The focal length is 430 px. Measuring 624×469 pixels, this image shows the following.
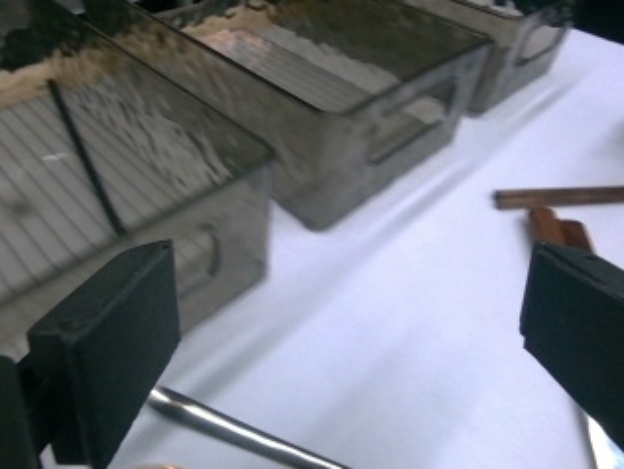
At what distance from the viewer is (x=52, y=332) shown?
0.202ft

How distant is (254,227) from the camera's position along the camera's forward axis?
18.5 centimetres

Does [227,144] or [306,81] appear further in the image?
[306,81]

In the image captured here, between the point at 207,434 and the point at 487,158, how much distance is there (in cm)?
25.6

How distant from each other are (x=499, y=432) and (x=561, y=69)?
38.5 cm

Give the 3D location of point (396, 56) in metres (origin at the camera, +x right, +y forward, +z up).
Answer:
(0.064, 0.322, 0.135)

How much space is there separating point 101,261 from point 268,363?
0.10m

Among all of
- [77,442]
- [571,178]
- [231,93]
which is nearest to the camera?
[77,442]

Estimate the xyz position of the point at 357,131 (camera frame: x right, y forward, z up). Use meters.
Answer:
(0.022, 0.206, 0.050)

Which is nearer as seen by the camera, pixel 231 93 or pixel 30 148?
pixel 231 93

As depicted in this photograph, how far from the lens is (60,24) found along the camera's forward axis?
0.27 m

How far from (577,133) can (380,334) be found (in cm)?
26.4

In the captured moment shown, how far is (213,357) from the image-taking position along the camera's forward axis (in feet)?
0.62

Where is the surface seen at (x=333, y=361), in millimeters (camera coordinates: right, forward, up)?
(10, 193, -57)

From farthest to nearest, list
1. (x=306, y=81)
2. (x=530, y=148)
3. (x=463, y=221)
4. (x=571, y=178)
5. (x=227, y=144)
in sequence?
(x=306, y=81), (x=530, y=148), (x=571, y=178), (x=463, y=221), (x=227, y=144)

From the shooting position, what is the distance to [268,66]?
376 millimetres

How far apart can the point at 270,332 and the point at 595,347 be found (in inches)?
5.73

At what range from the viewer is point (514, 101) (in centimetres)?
37.1

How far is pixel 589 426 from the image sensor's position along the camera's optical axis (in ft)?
0.59

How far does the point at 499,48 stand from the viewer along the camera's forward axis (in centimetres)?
30.8

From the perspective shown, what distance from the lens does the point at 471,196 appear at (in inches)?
10.95

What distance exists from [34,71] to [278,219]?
0.741 feet

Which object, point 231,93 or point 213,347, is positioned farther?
point 231,93
